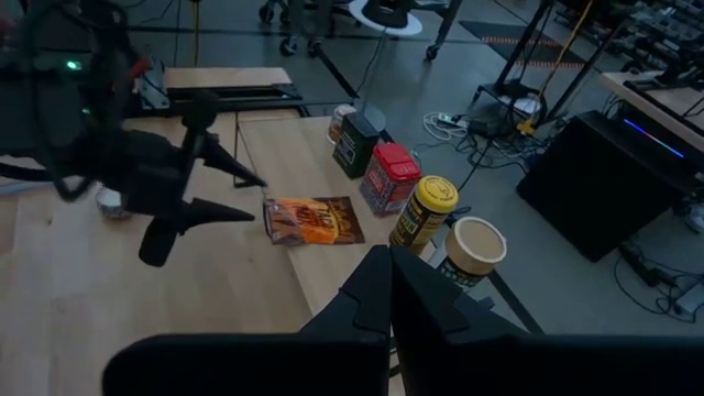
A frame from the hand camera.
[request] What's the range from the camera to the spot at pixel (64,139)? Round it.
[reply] Roughly 26 cm
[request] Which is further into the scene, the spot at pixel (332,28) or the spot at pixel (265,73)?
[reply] The spot at pixel (332,28)
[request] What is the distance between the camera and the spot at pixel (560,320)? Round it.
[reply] Roughly 160 cm
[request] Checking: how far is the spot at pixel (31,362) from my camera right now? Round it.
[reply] Roughly 41 cm
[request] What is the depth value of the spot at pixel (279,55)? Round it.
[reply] Roughly 262 cm
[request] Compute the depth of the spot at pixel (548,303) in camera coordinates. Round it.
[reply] Roughly 165 cm
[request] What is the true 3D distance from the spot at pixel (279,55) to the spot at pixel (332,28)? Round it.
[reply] Roughly 70 cm
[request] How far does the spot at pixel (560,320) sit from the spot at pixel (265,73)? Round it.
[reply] Roughly 160 cm
